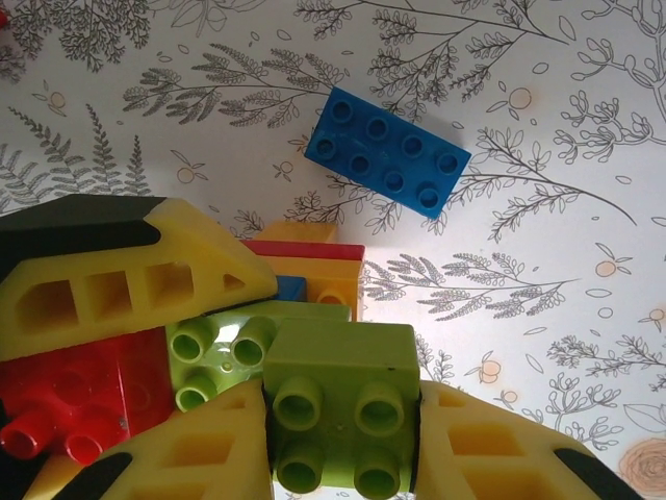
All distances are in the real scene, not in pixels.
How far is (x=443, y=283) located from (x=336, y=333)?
0.123 metres

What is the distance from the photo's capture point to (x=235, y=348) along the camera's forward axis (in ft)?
0.327

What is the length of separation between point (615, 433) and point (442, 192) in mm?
166

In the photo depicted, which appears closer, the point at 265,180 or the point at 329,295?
the point at 329,295

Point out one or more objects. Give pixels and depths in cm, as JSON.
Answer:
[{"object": "blue brick", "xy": [386, 151], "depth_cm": 16.9}, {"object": "table", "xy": [583, 207], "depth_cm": 18.4}]

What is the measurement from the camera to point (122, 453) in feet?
0.206

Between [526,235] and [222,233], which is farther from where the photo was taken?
[526,235]

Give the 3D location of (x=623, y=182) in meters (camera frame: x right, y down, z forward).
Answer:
(0.128, -0.030, 0.179)

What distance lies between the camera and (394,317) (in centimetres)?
21.1

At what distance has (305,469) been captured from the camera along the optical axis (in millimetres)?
84

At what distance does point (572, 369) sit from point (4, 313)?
23.1cm

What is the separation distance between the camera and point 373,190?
0.175 m

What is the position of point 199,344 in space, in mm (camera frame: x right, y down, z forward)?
(-34, 24, 101)

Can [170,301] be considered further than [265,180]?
No

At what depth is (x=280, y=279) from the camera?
12.2cm

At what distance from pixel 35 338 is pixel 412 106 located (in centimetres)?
16.0

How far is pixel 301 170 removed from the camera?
0.641ft

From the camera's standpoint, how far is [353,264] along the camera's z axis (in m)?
0.137
